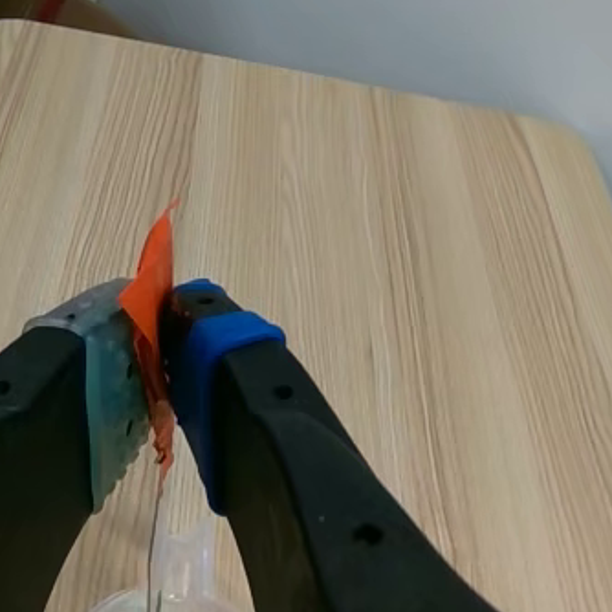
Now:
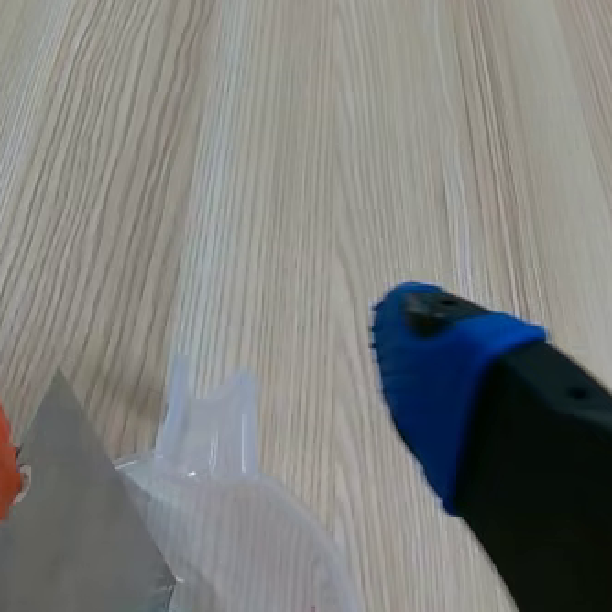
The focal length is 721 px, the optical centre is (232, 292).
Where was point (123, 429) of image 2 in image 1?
[126, 559]
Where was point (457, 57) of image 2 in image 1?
[381, 228]
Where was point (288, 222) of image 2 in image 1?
hidden
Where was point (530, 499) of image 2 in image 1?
on the gripper
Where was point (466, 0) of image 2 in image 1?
[389, 177]
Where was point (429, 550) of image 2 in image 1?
out of view
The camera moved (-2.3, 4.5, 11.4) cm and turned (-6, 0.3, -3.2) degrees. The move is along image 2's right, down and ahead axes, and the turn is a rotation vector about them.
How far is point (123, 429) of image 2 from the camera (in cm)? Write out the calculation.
In image 1: (126, 559)
Lens distortion: small
With the camera's turn undone = (126, 559) rotated by (6, -0.3, 3.2) degrees = (113, 470)
Parallax in y = 470 - 429 = 41 px
Pixels from centre = 470 - 292 = 178 px
Depth = (focal length * move down - pixels from centre * move ahead) / parallax = (721 * 4.5 - 178 * 11.4) / 41 = (3244.5 - 2029.2) / 41 = 1215.3 / 41 = 29.6 cm
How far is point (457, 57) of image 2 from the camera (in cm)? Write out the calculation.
In image 1: (381, 228)
Lens distortion: small
With the camera's turn undone = (381, 228) rotated by (6, -0.3, 3.2) degrees = (385, 160)
Parallax in y = 160 - 57 = 103 px
Pixels from centre = 160 - 292 = -132 px
Depth = (focal length * move down - pixels from centre * move ahead) / parallax = (721 * 4.5 - (-132) * 11.4) / 103 = (3244.5 - (-1504.8)) / 103 = 4749.3 / 103 = 46.1 cm
